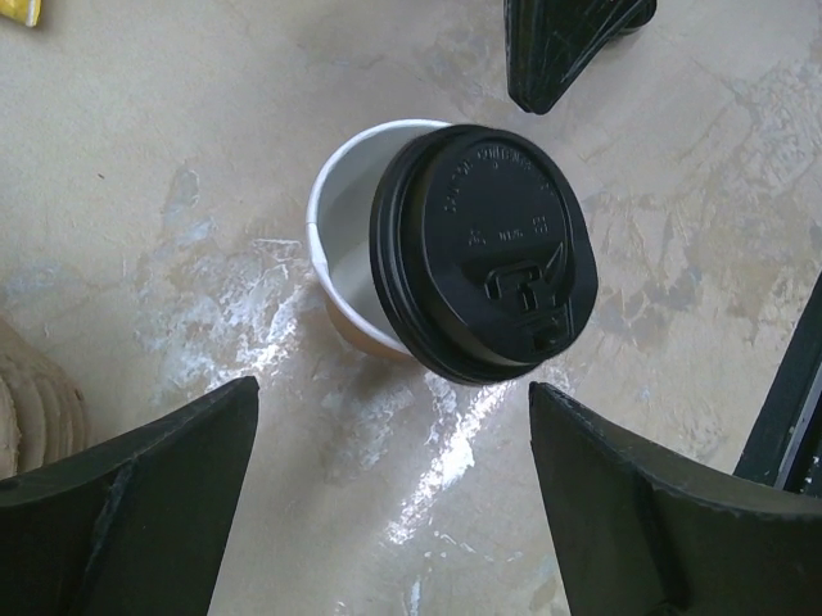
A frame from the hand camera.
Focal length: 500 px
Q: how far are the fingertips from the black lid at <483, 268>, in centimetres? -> 4.6 centimetres
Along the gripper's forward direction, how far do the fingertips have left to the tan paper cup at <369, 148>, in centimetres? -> 8.2 centimetres
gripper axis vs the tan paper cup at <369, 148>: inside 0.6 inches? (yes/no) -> no
